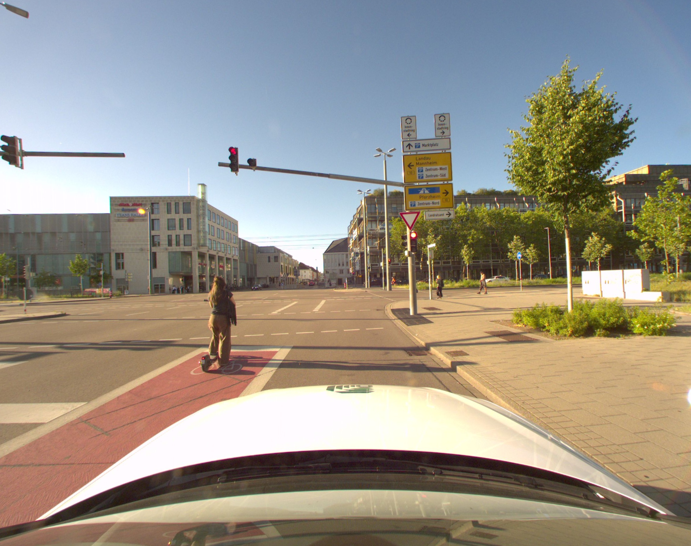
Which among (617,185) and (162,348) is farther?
(617,185)

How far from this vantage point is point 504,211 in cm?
5933

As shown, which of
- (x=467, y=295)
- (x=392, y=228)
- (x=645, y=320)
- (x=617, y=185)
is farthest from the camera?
(x=392, y=228)

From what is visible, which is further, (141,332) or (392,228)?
(392,228)

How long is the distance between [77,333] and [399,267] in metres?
61.4

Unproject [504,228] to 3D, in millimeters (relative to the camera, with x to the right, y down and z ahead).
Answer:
(33697, -9312, 60013)

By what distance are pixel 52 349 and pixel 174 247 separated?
6307cm

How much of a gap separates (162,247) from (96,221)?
14.6 meters

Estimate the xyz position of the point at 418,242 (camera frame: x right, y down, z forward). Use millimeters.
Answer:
(16362, -6596, 63275)

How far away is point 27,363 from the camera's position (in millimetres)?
5397

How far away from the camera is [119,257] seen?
6081cm

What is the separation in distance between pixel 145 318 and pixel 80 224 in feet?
226

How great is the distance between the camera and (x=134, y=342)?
7.04 metres

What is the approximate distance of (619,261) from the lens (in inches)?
2745

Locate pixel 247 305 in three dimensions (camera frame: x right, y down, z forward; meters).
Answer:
(-6.10, 2.01, 17.70)

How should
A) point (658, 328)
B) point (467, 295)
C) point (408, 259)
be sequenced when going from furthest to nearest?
point (408, 259), point (467, 295), point (658, 328)

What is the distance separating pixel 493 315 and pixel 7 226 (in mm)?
90708

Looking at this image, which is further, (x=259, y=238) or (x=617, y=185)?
(x=259, y=238)

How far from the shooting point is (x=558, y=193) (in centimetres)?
724

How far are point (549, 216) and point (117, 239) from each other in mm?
75878

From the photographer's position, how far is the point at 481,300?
1553 cm

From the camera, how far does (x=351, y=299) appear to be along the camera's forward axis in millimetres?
20191

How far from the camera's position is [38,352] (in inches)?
240
